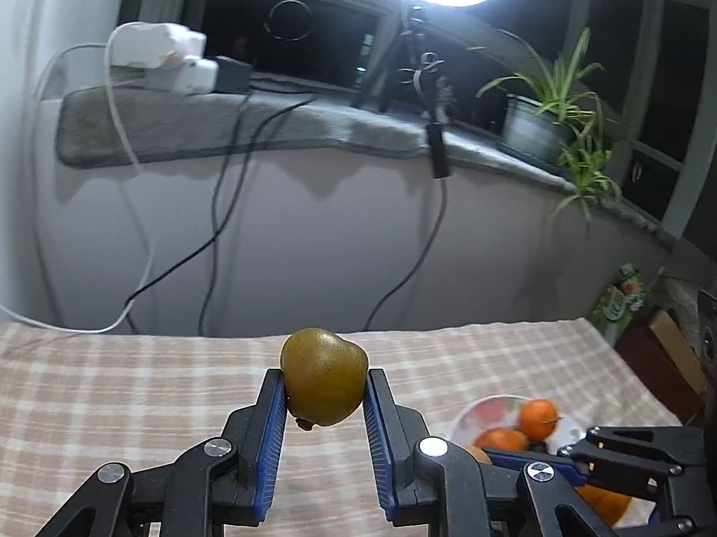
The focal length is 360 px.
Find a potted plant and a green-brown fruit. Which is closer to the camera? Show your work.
Potted plant: pixel (540, 125), depth ~ 49.6 cm
Green-brown fruit: pixel (324, 367), depth ~ 10.8 cm
Compare the depths: 10.8 < 49.6
Answer: green-brown fruit
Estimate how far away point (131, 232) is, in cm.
37.9
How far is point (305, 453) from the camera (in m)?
0.236
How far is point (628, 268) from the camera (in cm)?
68.3
